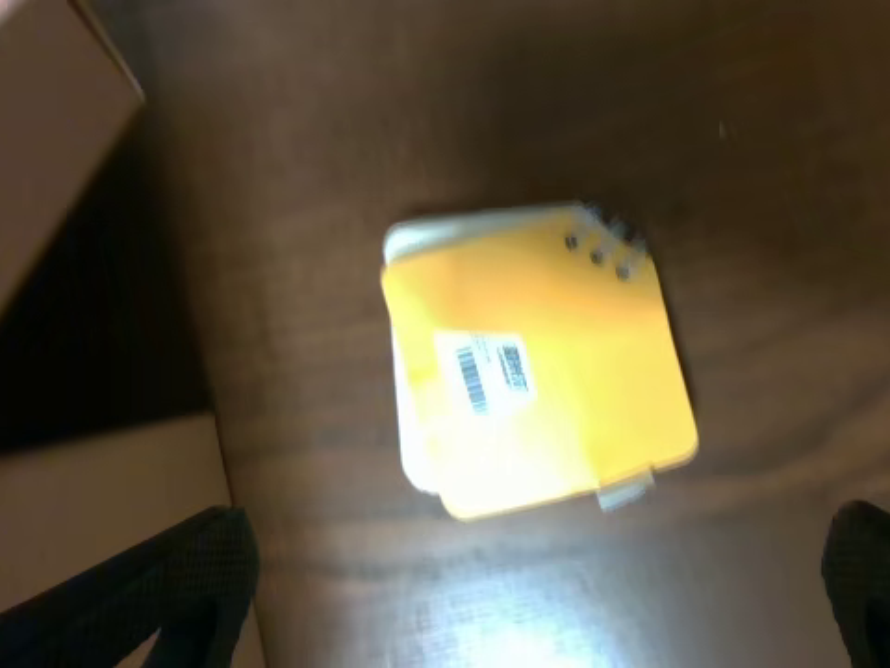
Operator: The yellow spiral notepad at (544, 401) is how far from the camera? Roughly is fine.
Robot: Somewhere near 0.18 m.
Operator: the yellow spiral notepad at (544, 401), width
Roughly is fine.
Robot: Something like 0.08 m.
